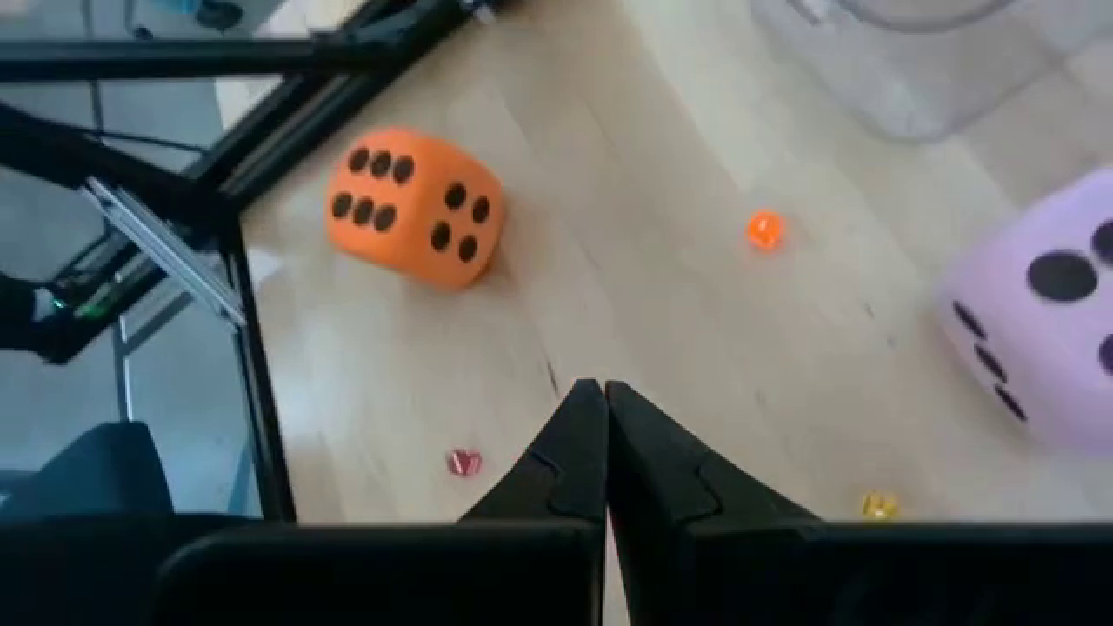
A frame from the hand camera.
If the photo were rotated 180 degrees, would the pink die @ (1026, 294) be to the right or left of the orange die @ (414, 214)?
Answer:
Left
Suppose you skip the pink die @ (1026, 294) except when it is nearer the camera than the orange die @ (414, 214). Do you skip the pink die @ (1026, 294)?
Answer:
No
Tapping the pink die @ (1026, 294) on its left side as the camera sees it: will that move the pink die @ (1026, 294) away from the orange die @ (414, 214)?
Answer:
Yes
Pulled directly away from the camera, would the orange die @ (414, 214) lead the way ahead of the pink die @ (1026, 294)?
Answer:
Yes
